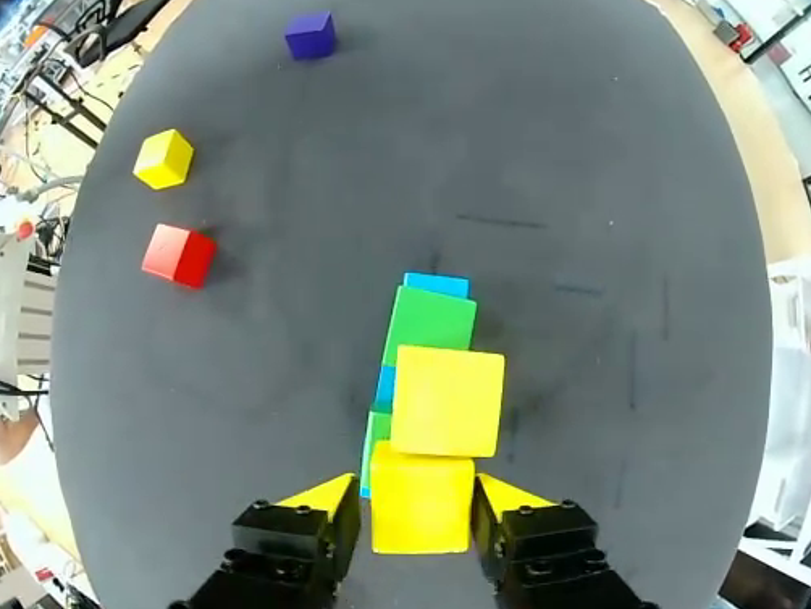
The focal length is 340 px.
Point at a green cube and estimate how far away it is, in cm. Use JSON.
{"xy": [428, 319], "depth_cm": 12.2}
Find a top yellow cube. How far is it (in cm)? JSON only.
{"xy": [167, 163], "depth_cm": 14.4}
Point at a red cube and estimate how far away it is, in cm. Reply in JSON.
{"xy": [178, 257], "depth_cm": 14.2}
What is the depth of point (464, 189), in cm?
18.1
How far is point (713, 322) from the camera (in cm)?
19.3
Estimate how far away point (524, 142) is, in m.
0.18
